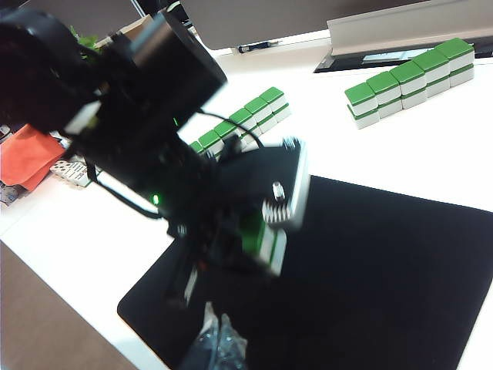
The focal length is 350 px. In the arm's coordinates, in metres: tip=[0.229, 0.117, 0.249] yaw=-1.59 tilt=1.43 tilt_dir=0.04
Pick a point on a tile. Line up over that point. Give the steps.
Tile: at (266, 243)
Where the gripper would land: below the image
Offset right in the image ≈ -0.049 m
Offset up in the image ≈ 0.163 m
Image right, in the arm's axes = (cos(yaw), sin(yaw)) = (cos(-1.59), sin(-1.59)) = (-0.019, -1.000)
Image up, in the arm's axes = (-sin(yaw), cos(yaw)) = (1.000, -0.019)
Move = offset right * image right + offset up * image up = -0.049 * (-0.019, -1.000) + 0.163 * (1.000, -0.019) = (0.164, 0.046) m
Goal = tip + move = (0.229, 0.117) + (0.164, 0.046) = (0.393, 0.163) m
Length of the move = sqrt(0.164^2 + 0.046^2) = 0.170 m
Already lined up (within 0.02 m)? 0.170 >= 0.02, so no
